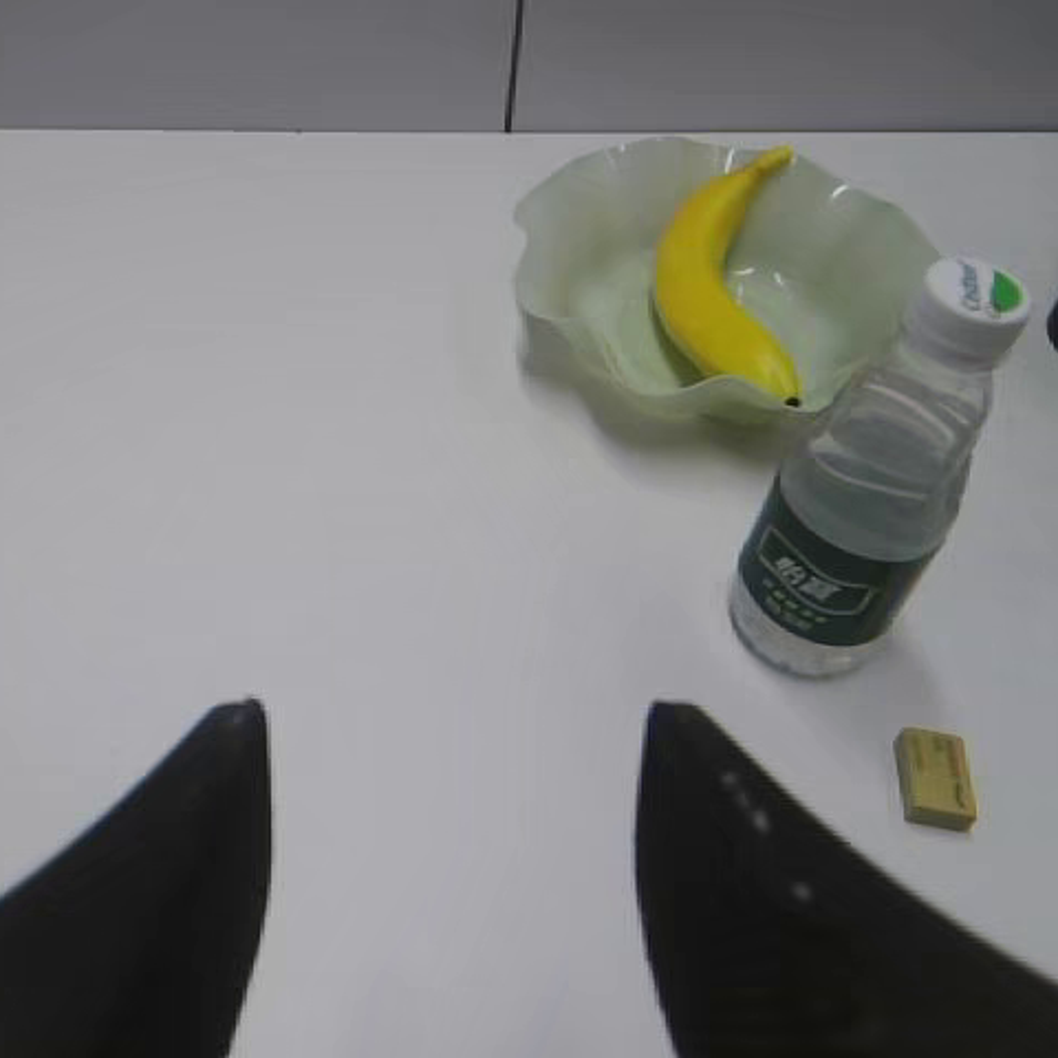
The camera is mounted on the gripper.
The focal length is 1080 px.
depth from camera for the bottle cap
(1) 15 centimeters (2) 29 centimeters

(2)

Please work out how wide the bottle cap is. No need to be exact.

3 centimeters.

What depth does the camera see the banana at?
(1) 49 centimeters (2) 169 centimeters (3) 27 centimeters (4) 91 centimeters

(1)

